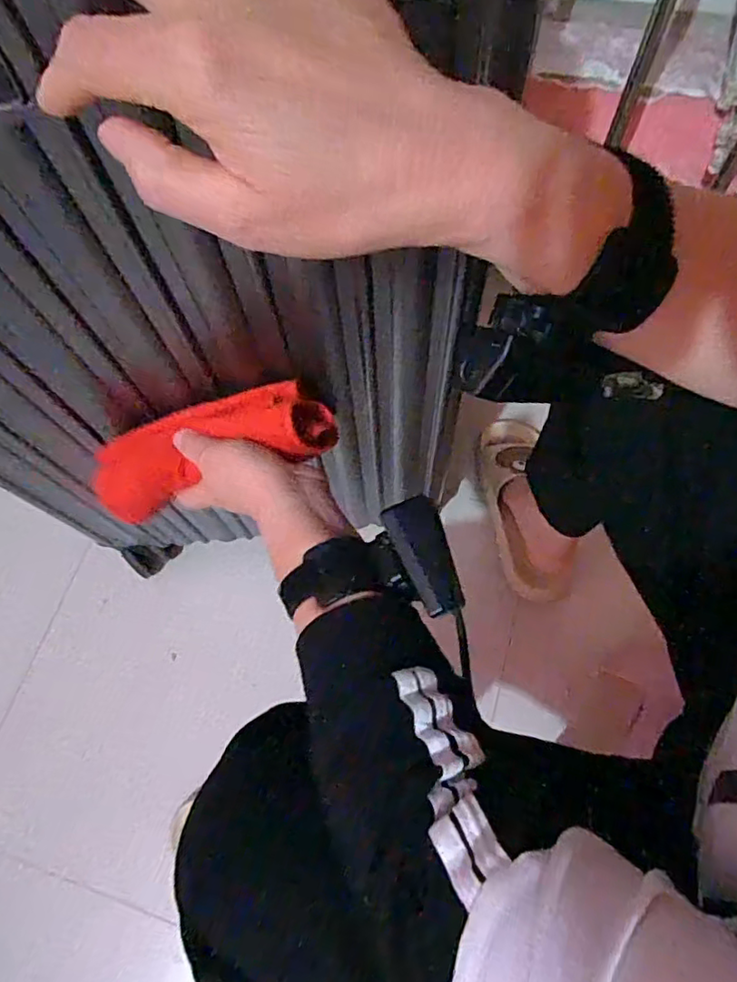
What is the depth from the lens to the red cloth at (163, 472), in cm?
44.3
